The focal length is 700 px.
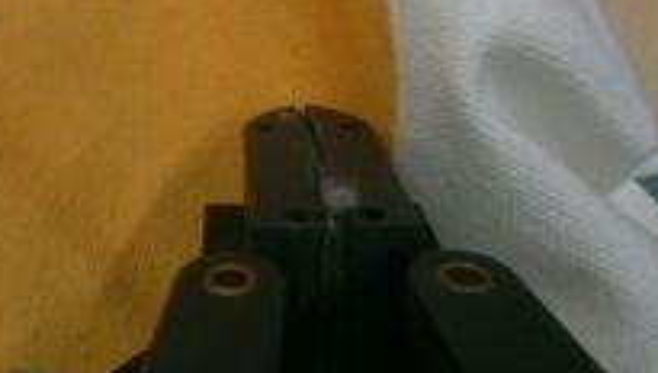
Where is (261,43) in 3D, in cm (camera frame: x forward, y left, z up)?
(15.2, 1.5, 3.2)

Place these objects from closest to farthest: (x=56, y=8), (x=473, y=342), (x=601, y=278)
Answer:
1. (x=473, y=342)
2. (x=601, y=278)
3. (x=56, y=8)

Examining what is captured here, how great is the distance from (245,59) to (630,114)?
0.249 feet

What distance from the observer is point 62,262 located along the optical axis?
120mm

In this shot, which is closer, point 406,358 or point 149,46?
point 406,358

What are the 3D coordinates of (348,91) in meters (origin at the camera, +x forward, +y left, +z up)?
(0.140, -0.004, 0.019)

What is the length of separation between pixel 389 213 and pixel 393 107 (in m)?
0.047

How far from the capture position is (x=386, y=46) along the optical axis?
13.0cm

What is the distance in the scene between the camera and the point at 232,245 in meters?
0.092

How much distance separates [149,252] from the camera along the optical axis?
126mm

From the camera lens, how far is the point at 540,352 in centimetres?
6.5

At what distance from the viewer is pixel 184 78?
0.148 metres

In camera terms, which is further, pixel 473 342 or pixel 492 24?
pixel 492 24

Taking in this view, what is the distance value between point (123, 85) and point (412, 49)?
0.062 metres

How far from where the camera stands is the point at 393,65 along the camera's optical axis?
12.8cm

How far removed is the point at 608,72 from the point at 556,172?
0.087 feet

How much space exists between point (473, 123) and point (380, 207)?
32 millimetres

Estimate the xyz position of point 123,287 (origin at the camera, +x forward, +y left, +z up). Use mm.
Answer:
(122, 36, -18)

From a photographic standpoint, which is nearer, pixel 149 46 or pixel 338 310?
pixel 338 310

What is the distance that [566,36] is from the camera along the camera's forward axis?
12.1cm

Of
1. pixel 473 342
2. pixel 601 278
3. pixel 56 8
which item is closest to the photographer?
pixel 473 342

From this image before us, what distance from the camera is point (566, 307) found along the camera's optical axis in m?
0.113
